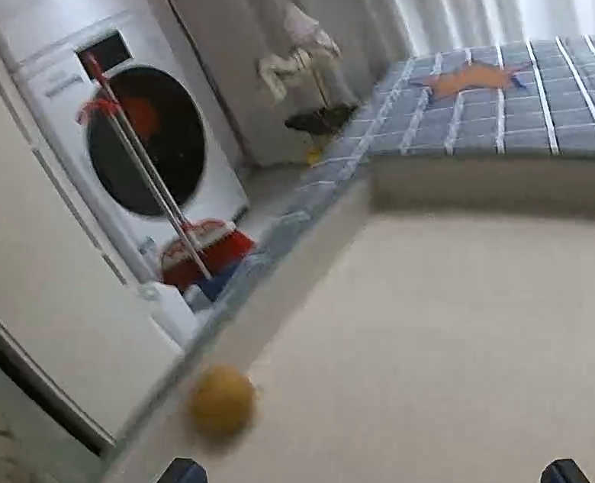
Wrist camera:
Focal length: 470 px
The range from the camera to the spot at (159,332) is 102 centimeters.
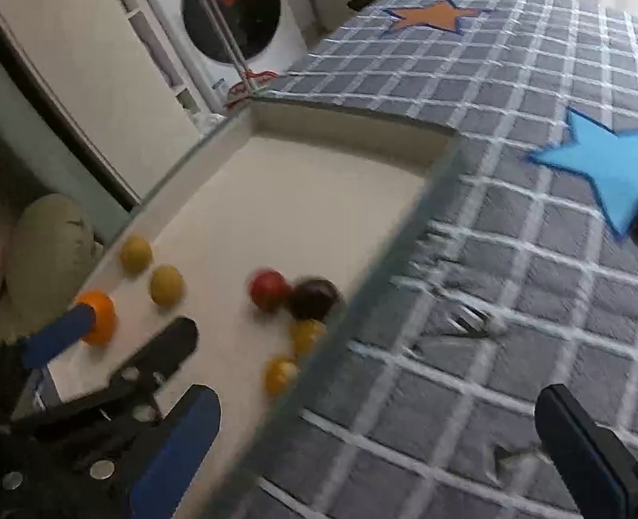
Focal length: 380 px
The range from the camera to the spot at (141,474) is 7 centimeters.
